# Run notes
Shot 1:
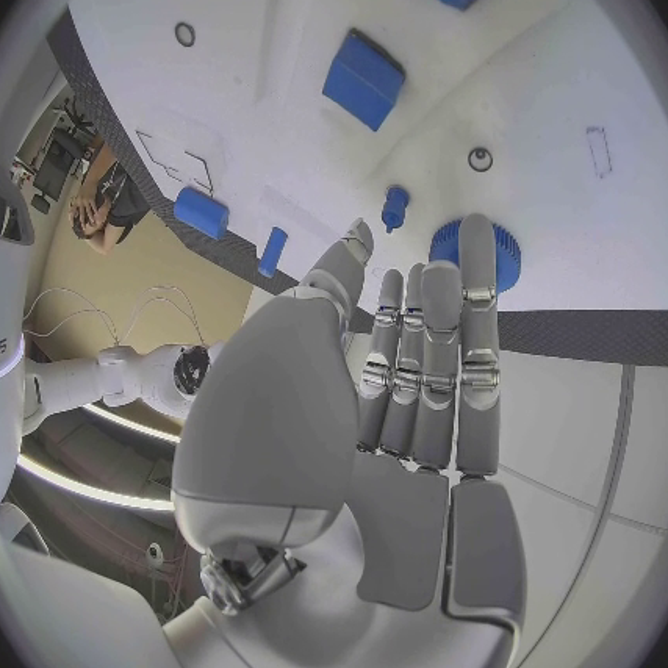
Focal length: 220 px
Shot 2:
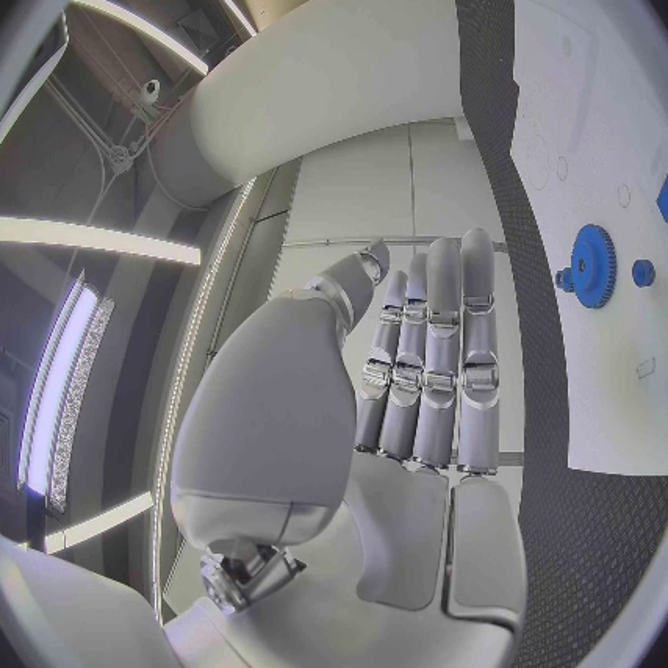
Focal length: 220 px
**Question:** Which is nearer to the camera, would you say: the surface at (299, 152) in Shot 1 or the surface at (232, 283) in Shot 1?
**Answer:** surface at (299, 152) in Shot 1

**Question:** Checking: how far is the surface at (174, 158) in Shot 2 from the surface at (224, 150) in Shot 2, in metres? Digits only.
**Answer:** 0.431

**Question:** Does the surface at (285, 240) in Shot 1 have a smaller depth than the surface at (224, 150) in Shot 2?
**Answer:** Yes.

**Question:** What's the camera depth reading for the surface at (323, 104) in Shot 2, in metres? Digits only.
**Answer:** 1.047

